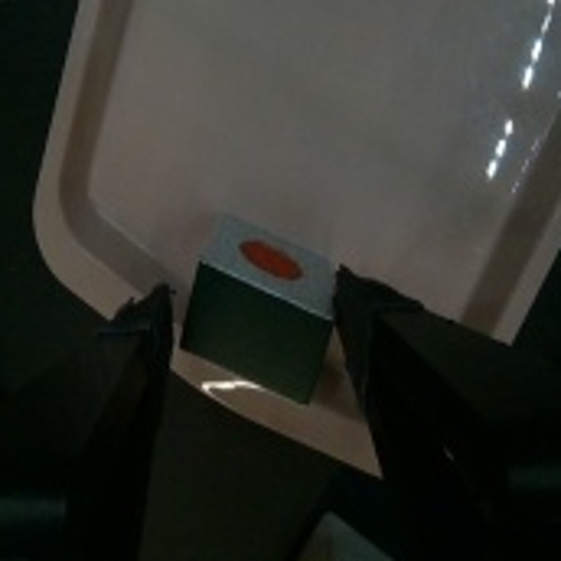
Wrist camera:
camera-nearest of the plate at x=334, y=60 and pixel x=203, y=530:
the plate at x=334, y=60
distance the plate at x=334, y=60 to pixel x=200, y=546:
0.139 m
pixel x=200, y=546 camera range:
0.194 m
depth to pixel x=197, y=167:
0.162 m
